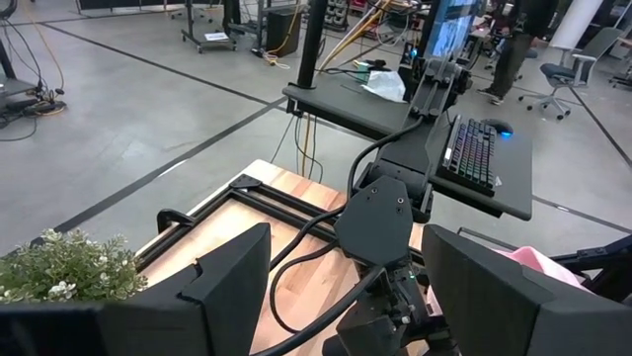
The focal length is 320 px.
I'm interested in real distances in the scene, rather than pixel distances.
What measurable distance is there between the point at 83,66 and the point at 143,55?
25.32 inches

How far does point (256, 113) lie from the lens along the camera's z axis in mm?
3122

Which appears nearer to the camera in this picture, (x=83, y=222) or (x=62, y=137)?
(x=83, y=222)

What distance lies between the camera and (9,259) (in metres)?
0.340

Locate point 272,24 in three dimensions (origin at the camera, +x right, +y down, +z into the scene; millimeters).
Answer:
(-602, -2008, 4088)

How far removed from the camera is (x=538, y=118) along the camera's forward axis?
4.057m

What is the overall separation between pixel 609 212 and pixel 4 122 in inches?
187.75

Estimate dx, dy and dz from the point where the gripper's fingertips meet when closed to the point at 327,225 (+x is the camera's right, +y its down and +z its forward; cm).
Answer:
(0.9, 8.5, 62.8)

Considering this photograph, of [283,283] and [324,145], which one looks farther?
[324,145]

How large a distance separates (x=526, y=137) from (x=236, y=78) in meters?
3.180

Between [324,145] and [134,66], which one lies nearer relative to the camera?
[324,145]

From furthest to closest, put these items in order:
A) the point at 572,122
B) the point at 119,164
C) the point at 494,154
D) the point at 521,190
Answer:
1. the point at 572,122
2. the point at 119,164
3. the point at 494,154
4. the point at 521,190

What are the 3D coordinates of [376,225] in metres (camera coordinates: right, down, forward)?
(0.048, 0.037, 0.266)

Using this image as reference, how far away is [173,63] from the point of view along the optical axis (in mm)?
3721

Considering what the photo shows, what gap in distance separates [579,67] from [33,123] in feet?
17.831

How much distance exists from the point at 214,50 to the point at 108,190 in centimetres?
288.7

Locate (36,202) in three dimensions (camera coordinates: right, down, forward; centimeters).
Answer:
(-165.8, 12.5, 185.4)

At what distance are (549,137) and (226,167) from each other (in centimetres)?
352.0

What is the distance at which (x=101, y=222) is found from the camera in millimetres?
1801

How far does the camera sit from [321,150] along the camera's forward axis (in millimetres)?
2632

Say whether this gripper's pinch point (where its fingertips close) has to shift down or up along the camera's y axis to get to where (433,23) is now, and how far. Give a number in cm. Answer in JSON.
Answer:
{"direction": "up", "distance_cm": 35.0}

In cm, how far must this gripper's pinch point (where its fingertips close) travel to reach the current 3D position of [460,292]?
4.0

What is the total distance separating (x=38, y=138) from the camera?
2.316 meters

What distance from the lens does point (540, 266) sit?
1.482ft

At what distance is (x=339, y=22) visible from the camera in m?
4.774

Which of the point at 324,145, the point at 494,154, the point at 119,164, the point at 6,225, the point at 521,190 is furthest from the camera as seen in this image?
the point at 324,145

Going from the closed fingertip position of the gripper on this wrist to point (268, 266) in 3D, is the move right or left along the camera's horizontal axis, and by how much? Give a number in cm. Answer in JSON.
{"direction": "left", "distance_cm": 2.6}
